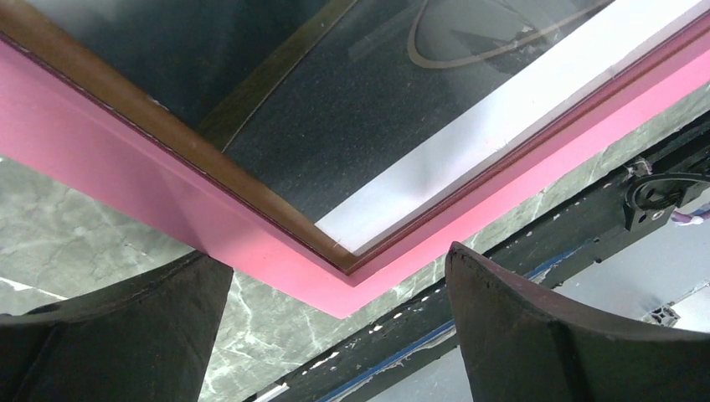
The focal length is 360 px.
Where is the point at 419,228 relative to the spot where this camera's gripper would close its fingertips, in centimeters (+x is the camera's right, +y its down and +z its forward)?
(3.5, -0.6, 1.4)

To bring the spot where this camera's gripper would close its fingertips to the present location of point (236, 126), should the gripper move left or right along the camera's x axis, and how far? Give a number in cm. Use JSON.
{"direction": "left", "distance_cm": 3.0}

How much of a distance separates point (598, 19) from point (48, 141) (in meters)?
0.172

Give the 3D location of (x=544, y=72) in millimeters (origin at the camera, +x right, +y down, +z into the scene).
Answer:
(71, -49, 134)

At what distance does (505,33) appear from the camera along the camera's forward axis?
0.119m

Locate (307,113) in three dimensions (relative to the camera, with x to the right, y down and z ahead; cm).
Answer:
(-1.5, -2.9, 11.5)

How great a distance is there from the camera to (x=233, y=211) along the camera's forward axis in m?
0.116

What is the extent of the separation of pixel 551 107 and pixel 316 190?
10.2 centimetres

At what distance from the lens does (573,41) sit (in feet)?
0.423

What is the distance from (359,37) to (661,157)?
0.239 metres

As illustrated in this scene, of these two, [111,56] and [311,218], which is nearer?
[111,56]

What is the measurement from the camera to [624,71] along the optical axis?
0.145 metres

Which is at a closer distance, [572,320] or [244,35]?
[572,320]

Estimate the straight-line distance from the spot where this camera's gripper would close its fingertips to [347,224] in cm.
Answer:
1.0

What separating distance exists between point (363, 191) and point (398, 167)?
17 millimetres

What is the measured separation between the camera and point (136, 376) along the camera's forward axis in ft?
0.272

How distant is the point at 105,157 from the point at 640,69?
7.52 inches

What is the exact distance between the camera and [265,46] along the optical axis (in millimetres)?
99

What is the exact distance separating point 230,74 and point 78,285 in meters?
0.104

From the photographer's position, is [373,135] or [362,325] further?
[362,325]

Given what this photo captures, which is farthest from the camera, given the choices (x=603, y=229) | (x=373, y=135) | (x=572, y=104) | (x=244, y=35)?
(x=603, y=229)

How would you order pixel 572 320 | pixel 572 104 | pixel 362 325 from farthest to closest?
pixel 362 325
pixel 572 104
pixel 572 320

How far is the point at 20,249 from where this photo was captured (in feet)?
0.389

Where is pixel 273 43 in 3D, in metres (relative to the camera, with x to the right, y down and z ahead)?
(-0.022, -0.044, 0.099)

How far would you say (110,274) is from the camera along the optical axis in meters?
0.139

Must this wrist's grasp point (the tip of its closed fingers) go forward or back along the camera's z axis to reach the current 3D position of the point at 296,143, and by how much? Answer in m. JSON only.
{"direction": "back", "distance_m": 0.029}

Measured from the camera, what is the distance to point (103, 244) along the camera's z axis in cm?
12.9
